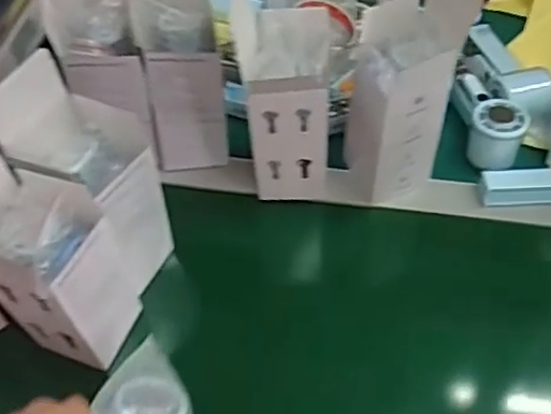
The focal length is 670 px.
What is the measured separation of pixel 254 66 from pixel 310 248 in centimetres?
33.1

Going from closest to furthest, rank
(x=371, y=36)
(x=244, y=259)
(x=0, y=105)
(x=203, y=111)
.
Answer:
(x=0, y=105) < (x=371, y=36) < (x=203, y=111) < (x=244, y=259)

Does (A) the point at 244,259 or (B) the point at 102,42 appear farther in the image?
(A) the point at 244,259

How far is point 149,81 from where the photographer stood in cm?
64.2

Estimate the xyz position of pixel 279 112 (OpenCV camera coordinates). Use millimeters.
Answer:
(4, -84, 606)

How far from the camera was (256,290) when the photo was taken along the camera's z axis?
0.85m

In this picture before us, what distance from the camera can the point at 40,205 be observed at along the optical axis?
19.73 inches

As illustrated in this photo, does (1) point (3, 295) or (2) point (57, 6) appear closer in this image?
(1) point (3, 295)

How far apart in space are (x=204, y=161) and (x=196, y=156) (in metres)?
0.01

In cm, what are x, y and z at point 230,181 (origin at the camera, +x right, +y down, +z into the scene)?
(-5.2, -2.9, 77.4)

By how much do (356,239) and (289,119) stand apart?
0.914 ft

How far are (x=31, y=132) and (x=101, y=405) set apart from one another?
0.22 metres

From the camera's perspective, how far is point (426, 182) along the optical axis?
2.309 ft

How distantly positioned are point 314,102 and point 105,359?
11.73 inches

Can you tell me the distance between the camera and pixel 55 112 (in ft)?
1.76

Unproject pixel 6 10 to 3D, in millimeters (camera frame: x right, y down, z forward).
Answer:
(-283, -207, 722)

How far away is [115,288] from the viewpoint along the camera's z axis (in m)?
0.59

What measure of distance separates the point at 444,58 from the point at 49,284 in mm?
369

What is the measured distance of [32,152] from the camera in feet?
1.74

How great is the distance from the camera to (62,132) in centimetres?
54.8

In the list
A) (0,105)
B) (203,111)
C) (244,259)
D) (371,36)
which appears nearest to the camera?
(0,105)

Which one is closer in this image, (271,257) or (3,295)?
(3,295)

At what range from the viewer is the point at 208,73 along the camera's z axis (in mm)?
651
